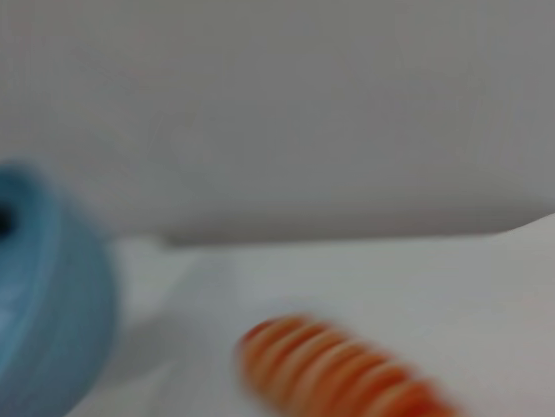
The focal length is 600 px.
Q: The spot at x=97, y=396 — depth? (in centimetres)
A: 44.5cm or so.
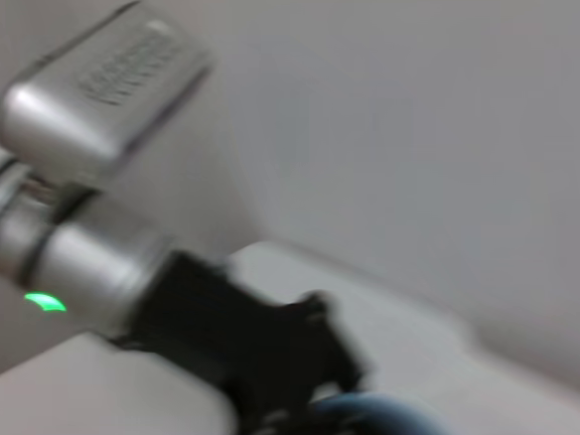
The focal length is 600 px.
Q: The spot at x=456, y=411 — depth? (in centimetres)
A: 46.4cm or so.
